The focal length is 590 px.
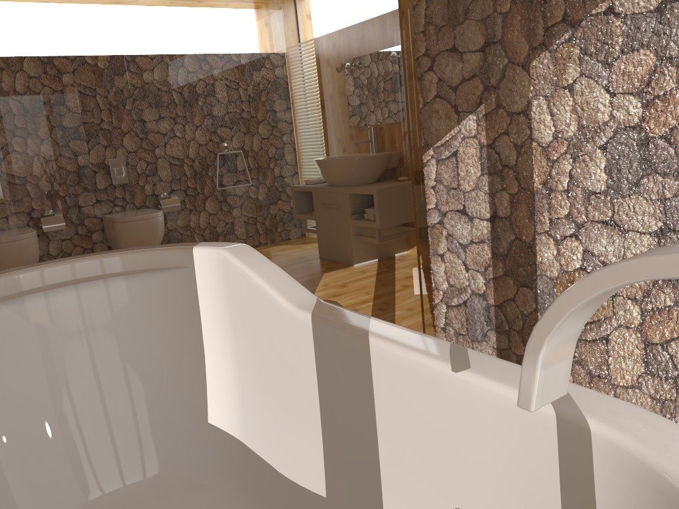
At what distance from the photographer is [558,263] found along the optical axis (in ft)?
6.29

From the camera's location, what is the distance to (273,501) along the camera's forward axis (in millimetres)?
1397

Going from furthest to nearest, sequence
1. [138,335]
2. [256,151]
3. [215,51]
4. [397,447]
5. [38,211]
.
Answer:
[256,151], [215,51], [38,211], [138,335], [397,447]

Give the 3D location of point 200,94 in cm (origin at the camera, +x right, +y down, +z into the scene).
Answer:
(-117, -134, 494)

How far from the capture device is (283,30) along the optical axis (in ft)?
17.4

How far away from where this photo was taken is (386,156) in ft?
13.8

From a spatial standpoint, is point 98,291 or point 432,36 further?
point 432,36

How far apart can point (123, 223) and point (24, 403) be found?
2.93 metres

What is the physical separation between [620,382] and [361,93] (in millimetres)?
3293

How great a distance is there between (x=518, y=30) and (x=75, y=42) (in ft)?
12.0

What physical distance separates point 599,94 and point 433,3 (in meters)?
0.76

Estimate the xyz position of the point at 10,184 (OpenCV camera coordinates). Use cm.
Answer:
(-236, -50, 423)

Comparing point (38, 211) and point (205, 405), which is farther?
point (38, 211)

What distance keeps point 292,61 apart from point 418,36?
10.9 ft

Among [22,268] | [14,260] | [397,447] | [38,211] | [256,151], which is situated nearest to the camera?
[397,447]

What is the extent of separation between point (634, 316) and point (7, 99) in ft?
13.9

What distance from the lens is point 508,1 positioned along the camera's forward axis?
73.9 inches

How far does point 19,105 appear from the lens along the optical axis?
4203mm

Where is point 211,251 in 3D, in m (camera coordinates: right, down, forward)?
(-0.34, -0.01, 1.58)

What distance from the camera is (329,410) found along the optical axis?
1210 millimetres

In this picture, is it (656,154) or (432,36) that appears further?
(432,36)

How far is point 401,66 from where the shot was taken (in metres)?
3.05

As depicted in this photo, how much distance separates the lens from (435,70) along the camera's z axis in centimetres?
220
